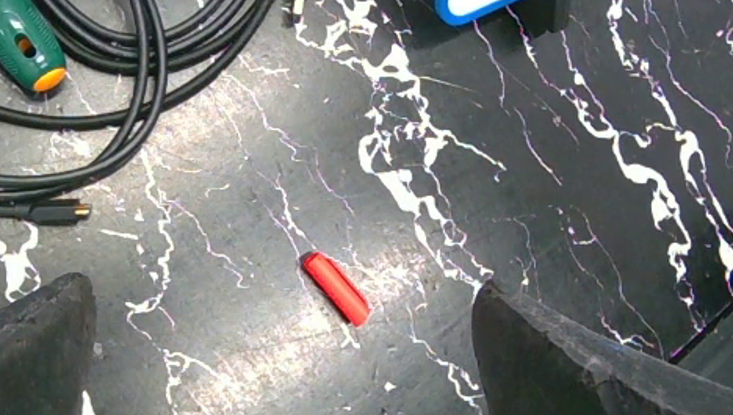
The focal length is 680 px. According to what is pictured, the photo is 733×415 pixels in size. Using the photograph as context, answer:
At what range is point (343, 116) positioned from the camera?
0.364 meters

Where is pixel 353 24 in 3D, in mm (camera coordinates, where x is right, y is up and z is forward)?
(-8, 100, 371)

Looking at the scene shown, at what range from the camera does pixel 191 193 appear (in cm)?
32.7

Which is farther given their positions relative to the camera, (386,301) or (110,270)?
(386,301)

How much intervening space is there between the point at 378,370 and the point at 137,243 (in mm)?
141

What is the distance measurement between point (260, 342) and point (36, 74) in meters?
0.164

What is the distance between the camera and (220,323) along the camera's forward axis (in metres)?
0.327

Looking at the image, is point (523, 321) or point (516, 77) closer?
point (523, 321)

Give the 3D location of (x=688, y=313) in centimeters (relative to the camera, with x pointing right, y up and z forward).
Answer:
(20.0, -6.7, 44.6)

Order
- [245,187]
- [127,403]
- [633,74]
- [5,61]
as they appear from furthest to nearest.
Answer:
[633,74], [245,187], [127,403], [5,61]

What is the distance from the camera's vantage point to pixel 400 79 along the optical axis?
380mm

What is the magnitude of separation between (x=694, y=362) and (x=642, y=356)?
1.278ft

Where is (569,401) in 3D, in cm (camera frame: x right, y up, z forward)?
(2.9, -2.8, 10.1)

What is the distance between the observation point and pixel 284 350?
1.112 ft

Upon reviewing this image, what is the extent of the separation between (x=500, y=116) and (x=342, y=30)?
106mm

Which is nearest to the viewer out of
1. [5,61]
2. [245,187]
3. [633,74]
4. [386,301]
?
[5,61]

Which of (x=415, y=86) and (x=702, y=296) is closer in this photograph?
(x=415, y=86)

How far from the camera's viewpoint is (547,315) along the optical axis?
0.118 meters

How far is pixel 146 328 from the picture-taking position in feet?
1.025

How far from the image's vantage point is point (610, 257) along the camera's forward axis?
42.6 centimetres

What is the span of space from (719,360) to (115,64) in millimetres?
407

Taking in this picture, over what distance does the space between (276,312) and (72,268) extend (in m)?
0.101

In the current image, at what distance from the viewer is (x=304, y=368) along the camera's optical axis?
342mm
